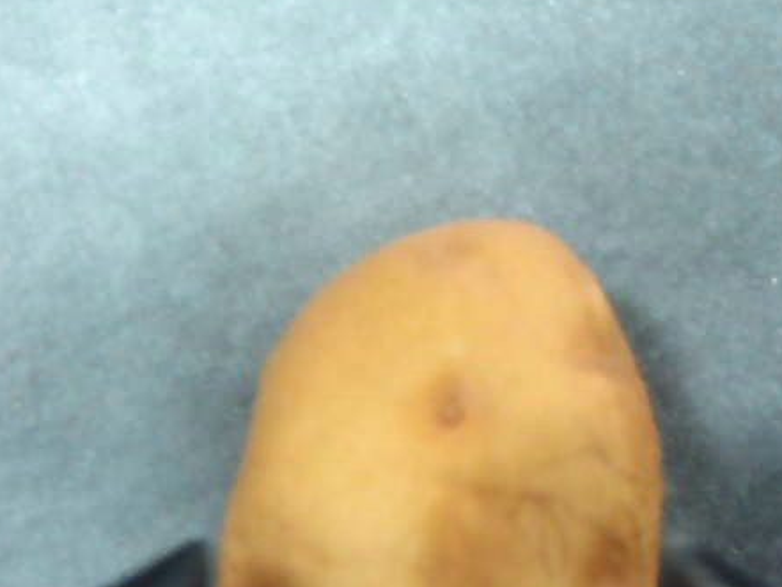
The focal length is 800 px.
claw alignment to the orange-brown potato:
0 cm left, 3 cm up.
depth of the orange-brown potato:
9 cm.
